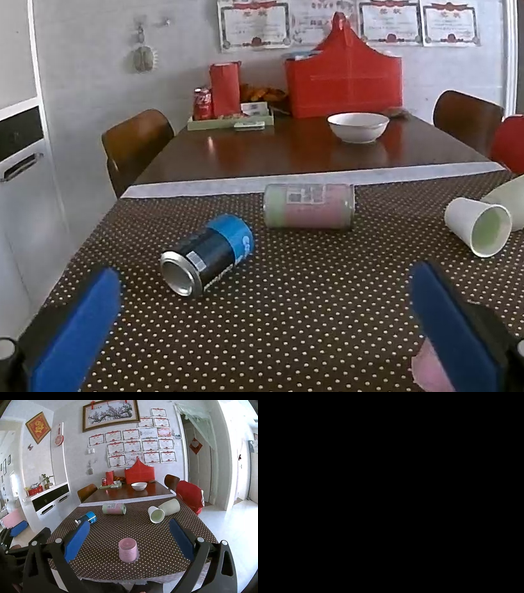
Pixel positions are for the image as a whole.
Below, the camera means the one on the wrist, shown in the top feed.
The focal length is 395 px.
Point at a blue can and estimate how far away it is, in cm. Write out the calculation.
Pixel: (209, 254)
Edges: (193, 234), (221, 275)
Apparent span = √((221 − 193)² + (275 − 234)²) = 50 px
Physical span ≈ 6.0 cm
Distance = focal length × physical span ÷ apparent span = 395 × 6.0 ÷ 50 = 47.4 cm
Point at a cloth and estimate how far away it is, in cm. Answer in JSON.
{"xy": [260, 340], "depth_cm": 38.1}
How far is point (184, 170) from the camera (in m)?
0.936
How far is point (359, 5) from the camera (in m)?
1.496
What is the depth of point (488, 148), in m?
1.061
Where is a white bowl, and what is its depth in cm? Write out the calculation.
Pixel: (358, 127)
Edges: (331, 128), (386, 128)
Apparent span = 386 − 331 = 55 px
Physical span ≈ 15.1 cm
Distance = focal length × physical span ÷ apparent span = 395 × 15.1 ÷ 55 = 108.4 cm
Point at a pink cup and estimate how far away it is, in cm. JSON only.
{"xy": [430, 372], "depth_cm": 28.4}
